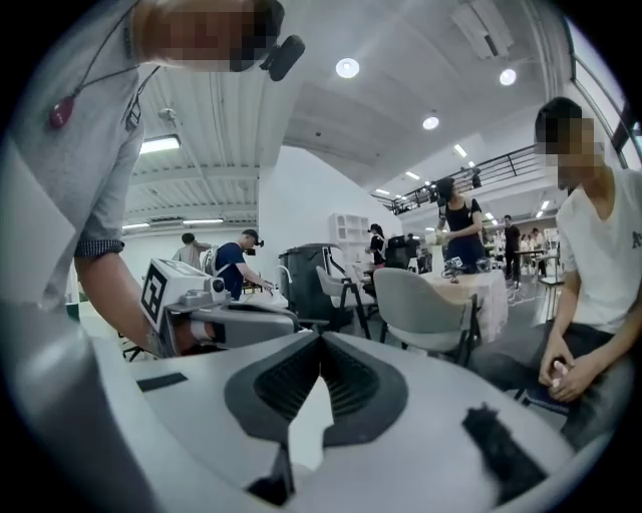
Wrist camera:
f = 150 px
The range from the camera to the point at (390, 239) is 214.9 centimetres.
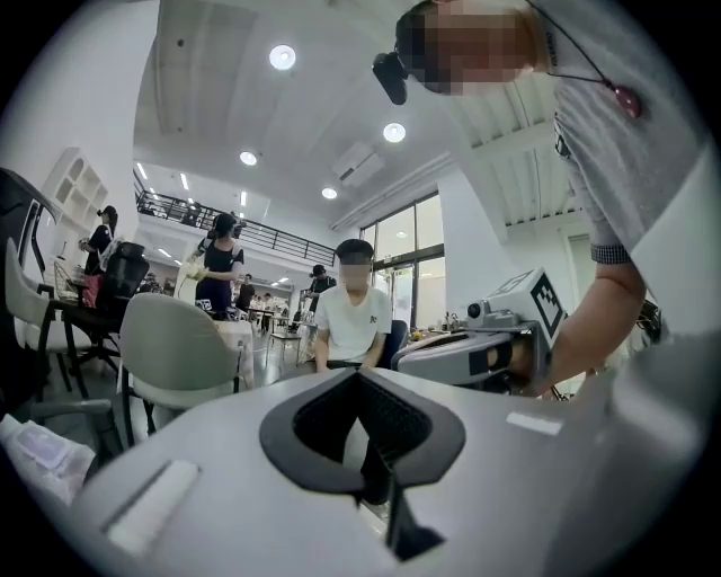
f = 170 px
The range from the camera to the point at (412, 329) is 417.7 centimetres.
